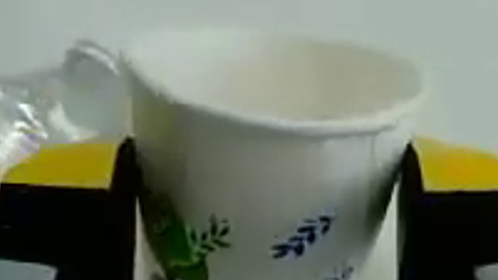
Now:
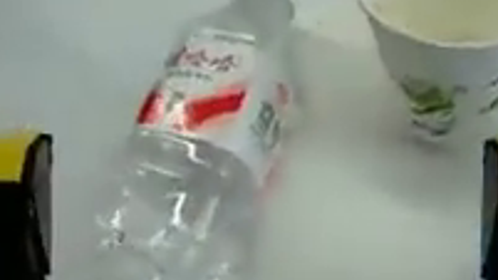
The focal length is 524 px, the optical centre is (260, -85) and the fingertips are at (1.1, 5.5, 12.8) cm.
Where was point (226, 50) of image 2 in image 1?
out of view
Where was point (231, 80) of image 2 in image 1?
out of view
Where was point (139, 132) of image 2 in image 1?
out of view
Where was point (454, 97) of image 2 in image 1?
[208, 254]
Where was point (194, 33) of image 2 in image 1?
out of view
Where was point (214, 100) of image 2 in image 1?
out of view
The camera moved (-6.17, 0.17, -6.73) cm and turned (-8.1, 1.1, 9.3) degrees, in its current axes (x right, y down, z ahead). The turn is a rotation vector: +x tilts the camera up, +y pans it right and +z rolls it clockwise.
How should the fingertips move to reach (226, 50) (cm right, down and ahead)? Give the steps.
Same point in image 1: out of view, so can't triangulate
Depth by eye ≈ 20.8 cm
Right of the camera = (x - centre x) · depth / focal length = (226 - 260) · 20.8 / 524 = -1.3 cm
Down from the camera = (y - centre y) · depth / focal length = (50 - (-85)) · 20.8 / 524 = 5.4 cm
From the fingertips = (right, down, depth) - fingertips = (-1.3, 5.4, 20.8) - (1.1, 5.5, 12.8) = (-2.4, -0.1, 8.0) cm
Between the fingers? no
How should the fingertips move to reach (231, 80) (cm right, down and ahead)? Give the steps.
Same point in image 1: out of view, so can't triangulate
Depth by eye ≈ 19.5 cm
Right of the camera ≈ -1.1 cm
Down from the camera ≈ 6.4 cm
From the fingertips = (right, down, depth) - fingertips = (-1.1, 6.4, 19.5) - (1.1, 5.5, 12.8) = (-2.2, 0.9, 6.7) cm
Between the fingers? no
